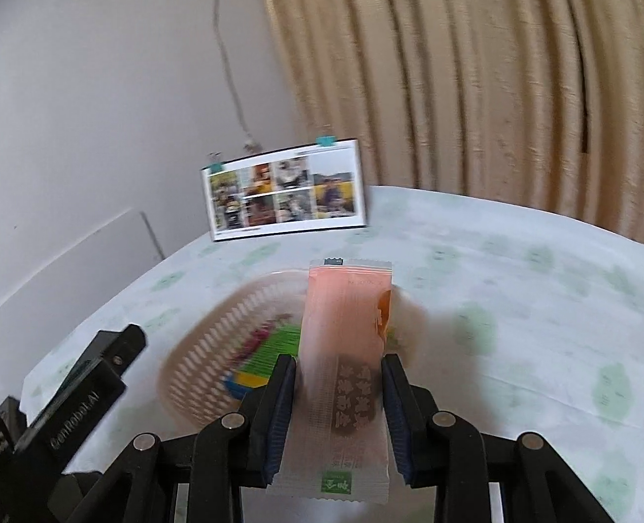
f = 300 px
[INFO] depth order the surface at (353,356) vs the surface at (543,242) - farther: The surface at (543,242)
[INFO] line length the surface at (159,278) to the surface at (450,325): 45.6 cm
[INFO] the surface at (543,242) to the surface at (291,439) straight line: 40.4 cm
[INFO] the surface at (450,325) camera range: 26.4 cm
